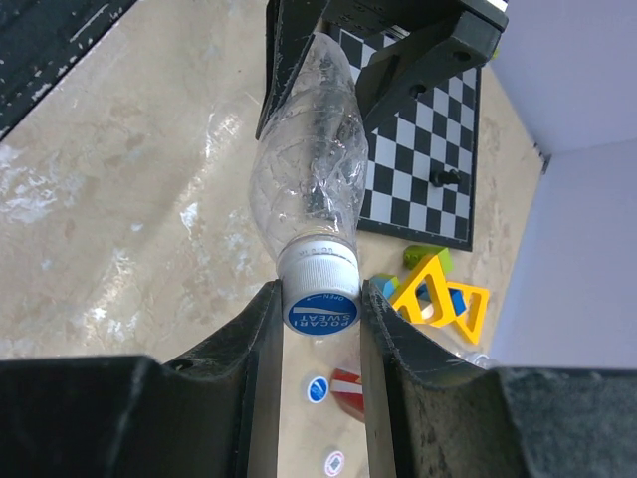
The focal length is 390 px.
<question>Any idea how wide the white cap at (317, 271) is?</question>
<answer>About 27 millimetres, judging by the image.</answer>
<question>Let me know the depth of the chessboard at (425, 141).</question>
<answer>Depth: 549 millimetres.</answer>
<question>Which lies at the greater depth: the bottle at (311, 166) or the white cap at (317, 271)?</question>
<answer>The bottle is the farther one.</answer>
